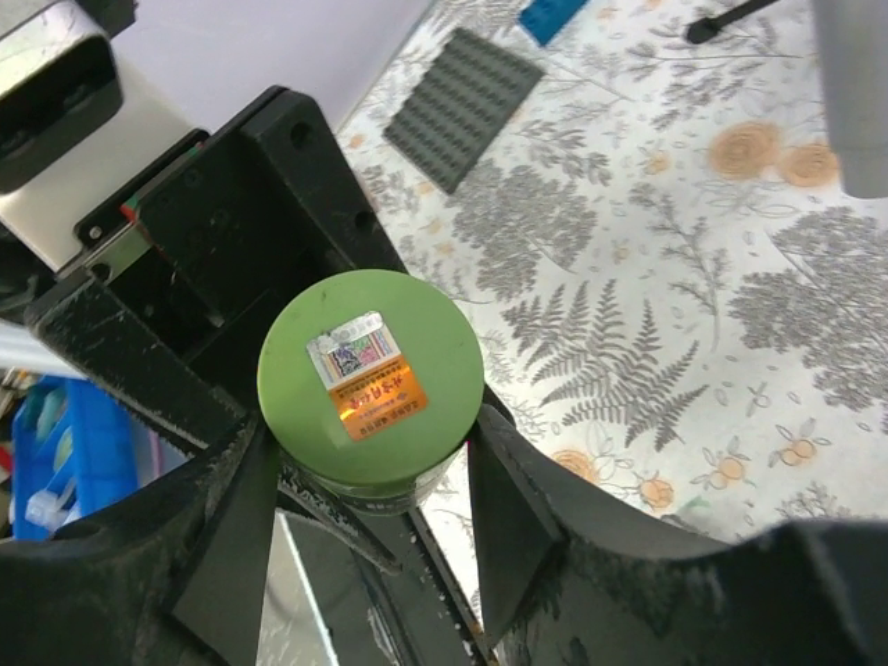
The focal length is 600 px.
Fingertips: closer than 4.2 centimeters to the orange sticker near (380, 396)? yes
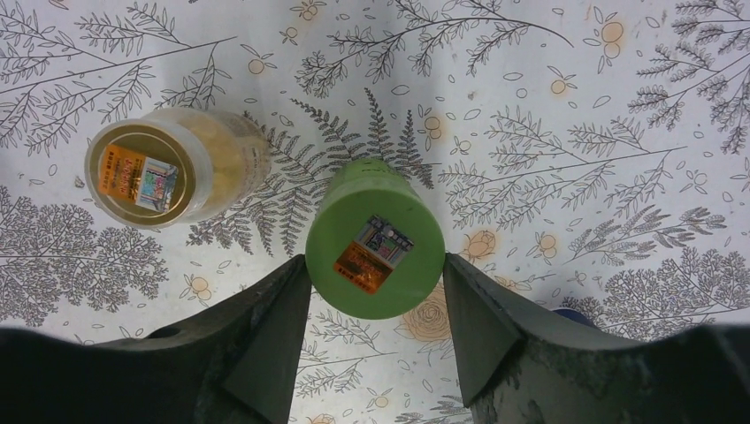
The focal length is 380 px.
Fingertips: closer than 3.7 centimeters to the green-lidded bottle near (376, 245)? yes
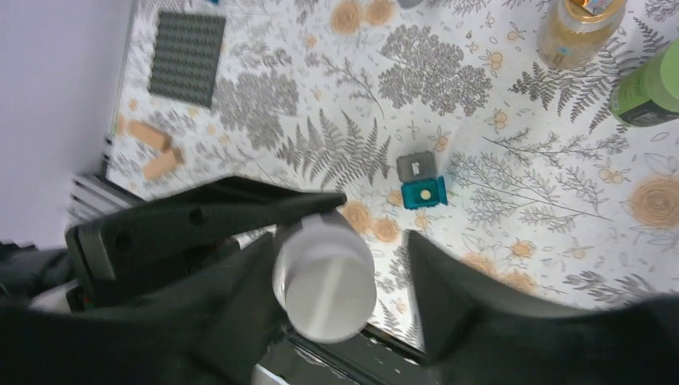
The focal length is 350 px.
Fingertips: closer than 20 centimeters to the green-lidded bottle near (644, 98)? no
